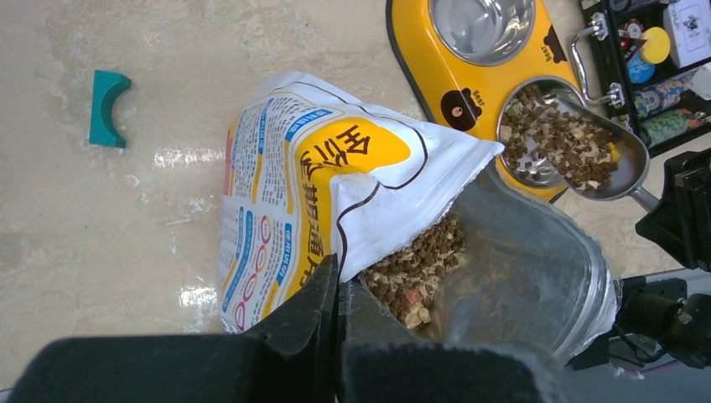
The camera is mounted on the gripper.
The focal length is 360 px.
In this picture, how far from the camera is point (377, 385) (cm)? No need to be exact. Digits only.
3
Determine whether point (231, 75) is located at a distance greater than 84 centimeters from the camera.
No
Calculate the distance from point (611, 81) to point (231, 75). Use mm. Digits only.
503
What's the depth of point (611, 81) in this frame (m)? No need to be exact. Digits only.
0.49
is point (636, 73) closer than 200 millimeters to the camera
No
